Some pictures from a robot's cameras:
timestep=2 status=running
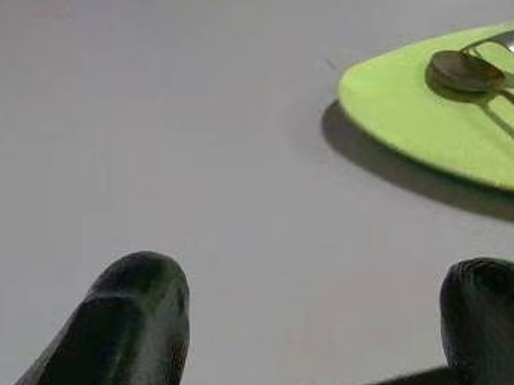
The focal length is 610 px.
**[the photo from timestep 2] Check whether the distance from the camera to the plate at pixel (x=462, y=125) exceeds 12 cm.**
Yes.

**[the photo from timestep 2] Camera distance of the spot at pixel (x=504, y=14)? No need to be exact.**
42 cm.

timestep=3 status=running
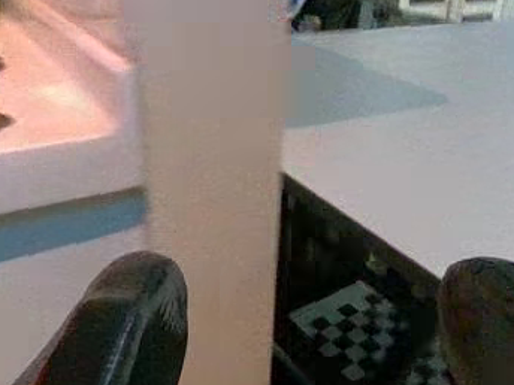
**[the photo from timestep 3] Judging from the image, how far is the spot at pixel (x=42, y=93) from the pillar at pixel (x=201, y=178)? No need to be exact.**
12 cm.

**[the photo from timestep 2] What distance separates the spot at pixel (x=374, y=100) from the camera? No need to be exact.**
32 cm.

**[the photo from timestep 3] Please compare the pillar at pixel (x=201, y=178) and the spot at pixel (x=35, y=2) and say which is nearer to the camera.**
The pillar at pixel (x=201, y=178).

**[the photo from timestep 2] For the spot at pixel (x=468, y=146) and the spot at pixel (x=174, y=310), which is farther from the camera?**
The spot at pixel (x=468, y=146).

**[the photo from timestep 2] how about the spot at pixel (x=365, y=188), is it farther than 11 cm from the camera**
Yes.

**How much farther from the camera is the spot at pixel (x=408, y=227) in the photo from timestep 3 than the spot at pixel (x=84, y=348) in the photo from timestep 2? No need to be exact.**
35 cm.

